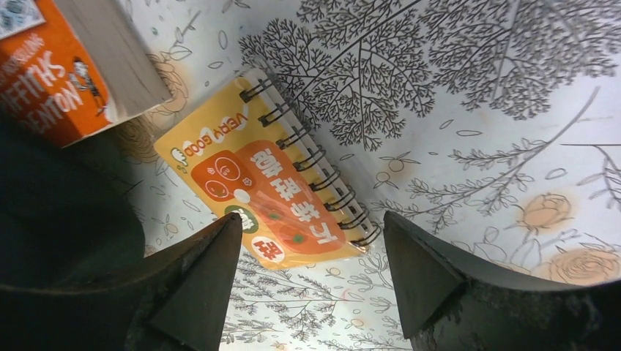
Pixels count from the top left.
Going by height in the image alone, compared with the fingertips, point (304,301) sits lower.
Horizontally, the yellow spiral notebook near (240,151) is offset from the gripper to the left.
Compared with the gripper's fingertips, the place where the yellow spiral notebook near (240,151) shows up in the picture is higher.
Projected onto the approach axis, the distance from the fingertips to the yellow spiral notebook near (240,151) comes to 24 millimeters.
